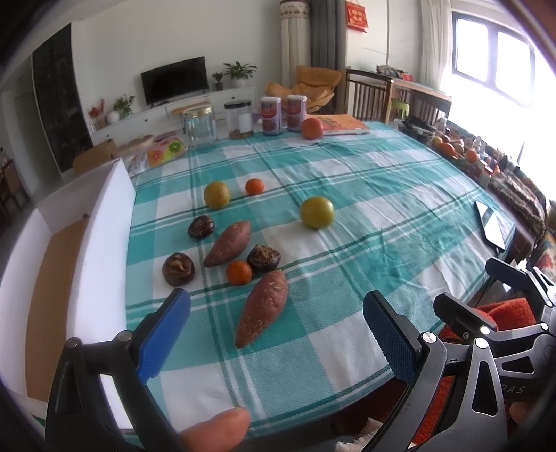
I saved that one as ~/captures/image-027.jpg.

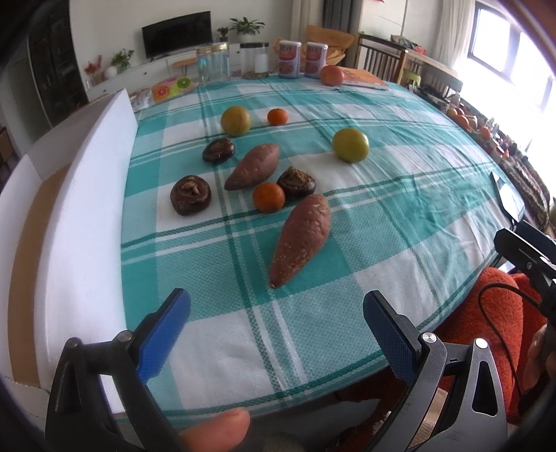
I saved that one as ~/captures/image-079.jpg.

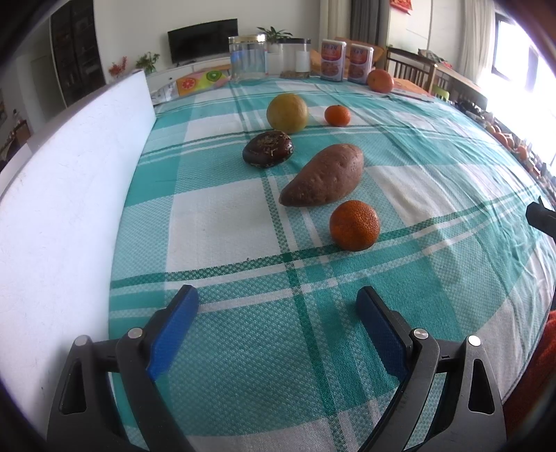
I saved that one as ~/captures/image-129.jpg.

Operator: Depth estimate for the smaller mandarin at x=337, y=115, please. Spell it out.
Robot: nine inches
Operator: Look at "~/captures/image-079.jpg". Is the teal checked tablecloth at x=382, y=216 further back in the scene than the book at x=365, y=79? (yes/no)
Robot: no
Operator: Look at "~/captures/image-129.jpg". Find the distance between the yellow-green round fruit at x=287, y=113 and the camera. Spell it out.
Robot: eight inches
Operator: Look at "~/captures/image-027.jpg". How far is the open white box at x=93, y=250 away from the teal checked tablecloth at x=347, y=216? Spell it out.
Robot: fifteen inches
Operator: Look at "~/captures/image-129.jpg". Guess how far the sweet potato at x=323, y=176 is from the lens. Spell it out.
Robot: five inches
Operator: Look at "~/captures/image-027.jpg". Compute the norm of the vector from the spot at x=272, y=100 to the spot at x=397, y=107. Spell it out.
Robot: seventy-nine inches
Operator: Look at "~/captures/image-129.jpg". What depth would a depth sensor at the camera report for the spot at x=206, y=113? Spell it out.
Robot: twelve inches
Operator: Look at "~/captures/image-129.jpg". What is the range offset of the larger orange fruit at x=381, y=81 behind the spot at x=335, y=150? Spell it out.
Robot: nine inches
